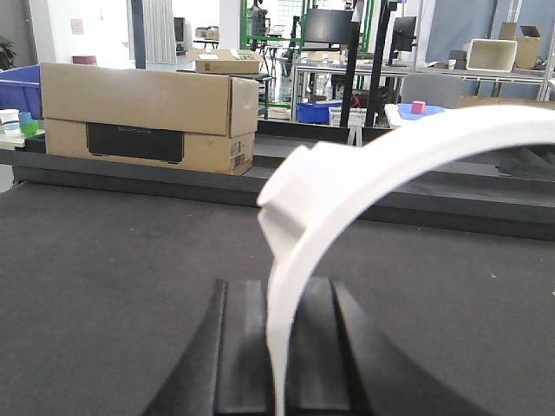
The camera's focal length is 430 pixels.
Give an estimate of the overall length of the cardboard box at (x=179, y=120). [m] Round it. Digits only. 0.50
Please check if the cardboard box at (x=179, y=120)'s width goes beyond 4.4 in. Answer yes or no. yes
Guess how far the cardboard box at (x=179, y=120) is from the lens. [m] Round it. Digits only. 0.98
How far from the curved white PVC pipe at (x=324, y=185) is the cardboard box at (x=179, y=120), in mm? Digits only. 932
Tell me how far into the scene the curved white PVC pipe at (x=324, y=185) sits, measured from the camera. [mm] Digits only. 88
